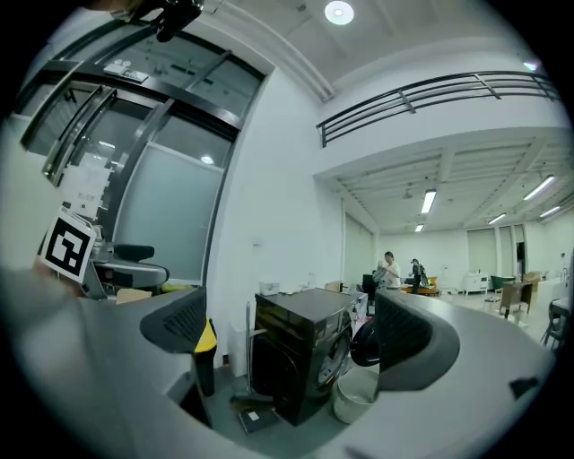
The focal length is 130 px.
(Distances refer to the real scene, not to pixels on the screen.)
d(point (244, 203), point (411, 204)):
4.00 m.
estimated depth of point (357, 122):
1.79 m.
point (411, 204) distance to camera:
2.79 m.
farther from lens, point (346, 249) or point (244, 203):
Point (346, 249).
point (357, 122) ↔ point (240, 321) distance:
3.18 m.
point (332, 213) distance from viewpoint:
2.44 m.
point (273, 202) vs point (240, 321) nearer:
Point (240, 321).
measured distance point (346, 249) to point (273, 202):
2.36 m.
